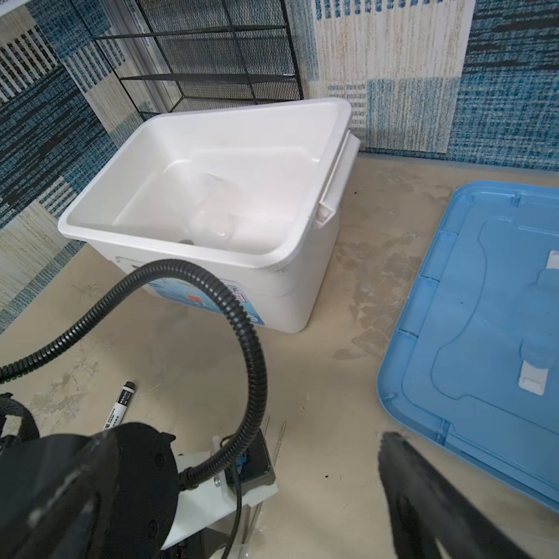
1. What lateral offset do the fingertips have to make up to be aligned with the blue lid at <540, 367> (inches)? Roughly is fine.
11 in right
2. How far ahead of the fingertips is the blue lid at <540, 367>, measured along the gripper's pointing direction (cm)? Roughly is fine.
17 cm
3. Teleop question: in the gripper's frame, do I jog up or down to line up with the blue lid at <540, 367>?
down
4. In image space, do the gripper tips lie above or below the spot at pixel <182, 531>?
above
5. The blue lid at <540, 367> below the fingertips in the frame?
no
